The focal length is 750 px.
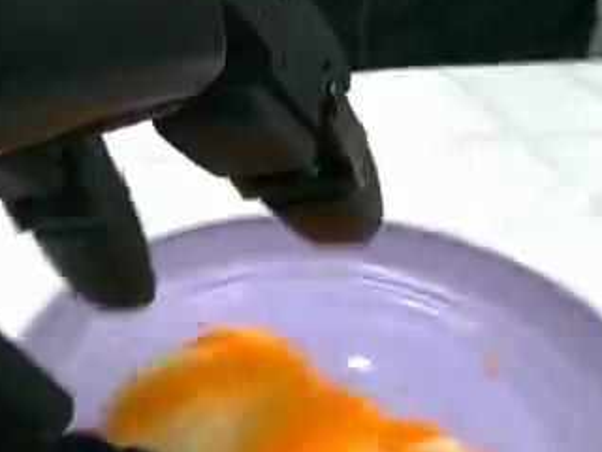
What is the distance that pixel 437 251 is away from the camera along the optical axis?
0.294 m

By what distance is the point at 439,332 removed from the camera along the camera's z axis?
0.907 ft

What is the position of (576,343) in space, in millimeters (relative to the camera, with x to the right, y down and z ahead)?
(92, 40, 255)

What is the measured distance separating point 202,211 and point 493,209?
0.145m

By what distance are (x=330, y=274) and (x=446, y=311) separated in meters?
0.047

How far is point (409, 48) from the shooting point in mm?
843

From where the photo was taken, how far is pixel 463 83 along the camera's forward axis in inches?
21.49

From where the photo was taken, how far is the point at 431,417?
24.2cm

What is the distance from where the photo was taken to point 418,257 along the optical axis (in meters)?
0.296

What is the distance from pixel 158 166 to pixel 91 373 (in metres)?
0.185

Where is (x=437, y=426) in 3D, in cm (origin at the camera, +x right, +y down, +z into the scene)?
(4.3, 6.5, 23.8)

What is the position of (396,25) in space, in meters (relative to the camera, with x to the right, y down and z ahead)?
(0.101, -0.216, 0.829)

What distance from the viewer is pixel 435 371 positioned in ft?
0.854

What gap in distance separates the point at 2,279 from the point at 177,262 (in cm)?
8.0

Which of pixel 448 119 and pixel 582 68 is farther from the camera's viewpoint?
pixel 582 68

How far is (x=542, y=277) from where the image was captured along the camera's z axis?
0.896 feet

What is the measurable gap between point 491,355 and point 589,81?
1.162ft

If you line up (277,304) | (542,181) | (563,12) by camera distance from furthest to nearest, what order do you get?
(563,12), (542,181), (277,304)

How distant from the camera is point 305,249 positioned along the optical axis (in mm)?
302

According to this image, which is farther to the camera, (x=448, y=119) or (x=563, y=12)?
(x=563, y=12)

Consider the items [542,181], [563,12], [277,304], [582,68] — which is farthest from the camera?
[563,12]

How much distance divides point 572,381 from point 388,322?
0.067 metres
